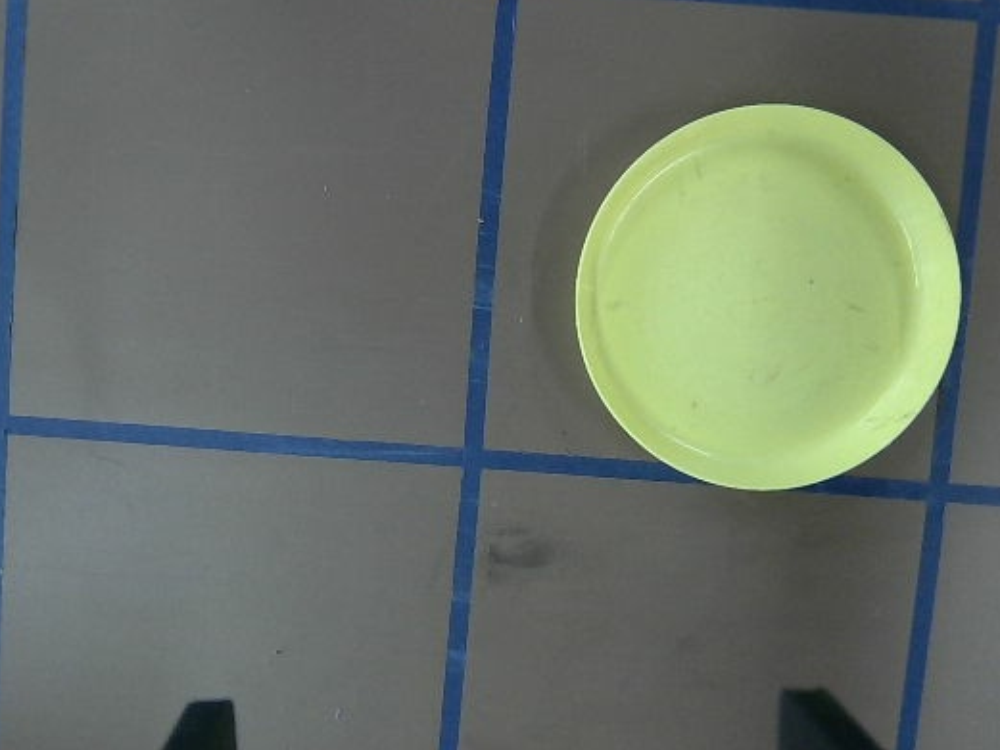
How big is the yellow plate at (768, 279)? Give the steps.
Physical span ≈ 18.6 cm
Opposite edges: (767, 106), (767, 488)
Span in pixels = 488 - 106 = 382 px
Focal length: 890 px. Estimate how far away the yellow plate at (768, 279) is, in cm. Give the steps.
Distance from the camera = focal length * physical span / span in pixels = 890 * 18.6 / 382 = 43.3 cm
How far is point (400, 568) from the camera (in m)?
0.46
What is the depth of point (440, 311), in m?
0.45
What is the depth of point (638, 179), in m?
0.43
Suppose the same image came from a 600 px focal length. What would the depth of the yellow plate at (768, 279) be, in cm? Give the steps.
Distance from the camera = focal length * physical span / span in pixels = 600 * 18.6 / 382 = 29.2 cm
